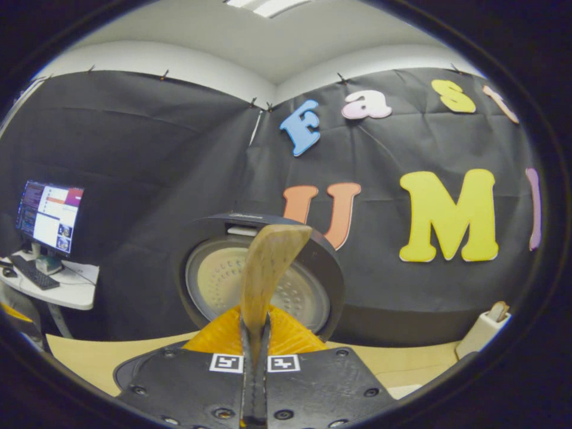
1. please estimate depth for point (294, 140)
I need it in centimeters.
I'd say 95.8 cm.
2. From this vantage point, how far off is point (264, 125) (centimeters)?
It's about 113.2 cm away.
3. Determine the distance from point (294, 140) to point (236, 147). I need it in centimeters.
I get 33.6 cm.
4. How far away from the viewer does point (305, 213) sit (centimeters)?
79.5 cm.
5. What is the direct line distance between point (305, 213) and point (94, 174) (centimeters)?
approx 108.1 cm
